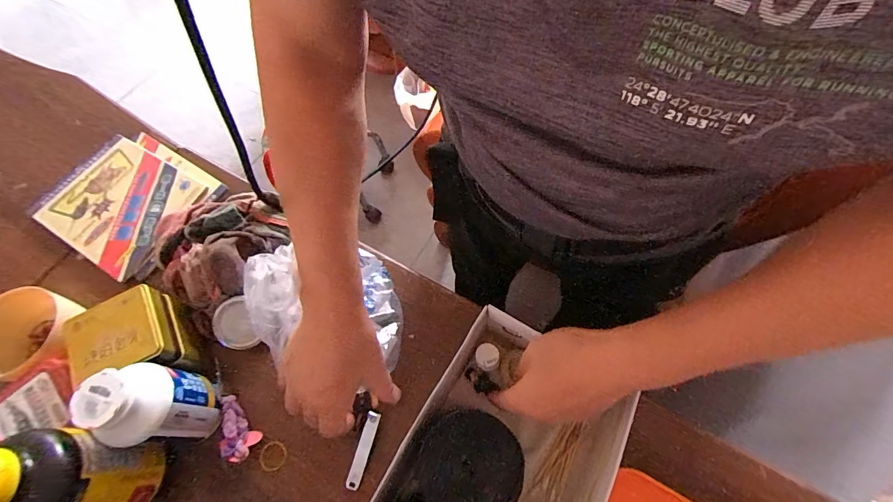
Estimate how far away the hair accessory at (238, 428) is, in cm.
43.8
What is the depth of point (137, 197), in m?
0.574
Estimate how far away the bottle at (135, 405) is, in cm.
39.2
